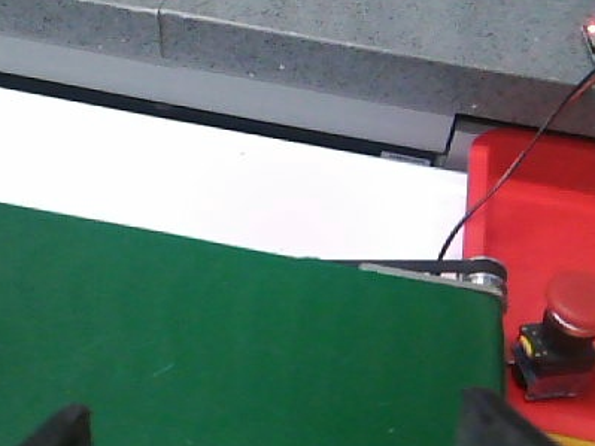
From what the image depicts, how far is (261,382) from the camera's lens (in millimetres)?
339

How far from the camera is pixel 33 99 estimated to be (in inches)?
23.23

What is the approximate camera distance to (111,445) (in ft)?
1.018

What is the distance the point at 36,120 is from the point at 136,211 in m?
0.131

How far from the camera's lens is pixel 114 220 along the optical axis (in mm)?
503

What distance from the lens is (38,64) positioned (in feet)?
1.914

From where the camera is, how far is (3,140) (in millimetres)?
552

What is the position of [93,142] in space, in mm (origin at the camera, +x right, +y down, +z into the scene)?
(-156, -61, 559)

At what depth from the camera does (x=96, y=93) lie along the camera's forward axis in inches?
23.39

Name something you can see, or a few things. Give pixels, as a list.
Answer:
- thin wire [512, 173]

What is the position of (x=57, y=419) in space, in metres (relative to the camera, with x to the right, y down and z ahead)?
(-0.033, 0.027, 0.100)

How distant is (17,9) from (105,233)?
0.235 meters

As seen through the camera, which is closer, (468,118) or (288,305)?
(288,305)

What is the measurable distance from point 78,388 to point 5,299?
68 millimetres

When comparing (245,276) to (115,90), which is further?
(115,90)

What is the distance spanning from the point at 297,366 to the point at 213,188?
21.7cm

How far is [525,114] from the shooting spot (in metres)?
0.518

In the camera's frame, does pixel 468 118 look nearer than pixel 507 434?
No
